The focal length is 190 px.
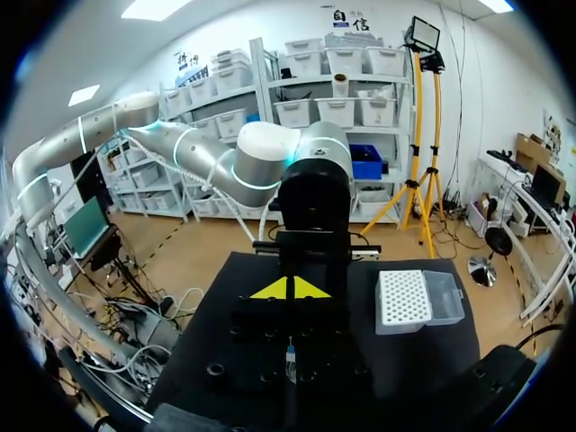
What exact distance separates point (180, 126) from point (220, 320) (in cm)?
46.8

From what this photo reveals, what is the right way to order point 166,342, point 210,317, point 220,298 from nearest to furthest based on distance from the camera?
point 210,317 < point 220,298 < point 166,342

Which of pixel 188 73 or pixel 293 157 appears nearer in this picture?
pixel 293 157

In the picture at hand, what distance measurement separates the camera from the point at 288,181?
0.524ft

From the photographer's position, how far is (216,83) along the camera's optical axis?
134.7 centimetres

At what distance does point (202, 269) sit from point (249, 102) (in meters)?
1.75

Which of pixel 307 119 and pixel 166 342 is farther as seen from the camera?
pixel 307 119

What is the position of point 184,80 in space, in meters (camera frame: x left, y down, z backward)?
(1.414, -1.705, -1.761)

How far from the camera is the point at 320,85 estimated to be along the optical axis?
149.4cm

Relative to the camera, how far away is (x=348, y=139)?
1823 mm

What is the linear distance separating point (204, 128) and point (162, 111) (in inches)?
29.51

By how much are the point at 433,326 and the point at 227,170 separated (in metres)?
0.55

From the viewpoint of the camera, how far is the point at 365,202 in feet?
5.41

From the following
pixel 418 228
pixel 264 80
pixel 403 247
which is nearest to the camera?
pixel 264 80

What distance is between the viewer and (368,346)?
278mm

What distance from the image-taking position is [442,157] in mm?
1583

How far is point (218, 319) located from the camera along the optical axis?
369 mm

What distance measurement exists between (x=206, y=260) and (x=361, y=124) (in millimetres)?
1801

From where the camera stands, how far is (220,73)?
1278mm

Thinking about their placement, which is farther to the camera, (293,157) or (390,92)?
(390,92)

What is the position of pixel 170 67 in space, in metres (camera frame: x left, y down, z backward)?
(1.689, -1.985, -1.666)

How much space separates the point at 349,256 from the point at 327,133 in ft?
0.71

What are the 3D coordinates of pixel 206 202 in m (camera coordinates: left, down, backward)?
(0.966, -0.084, -2.009)
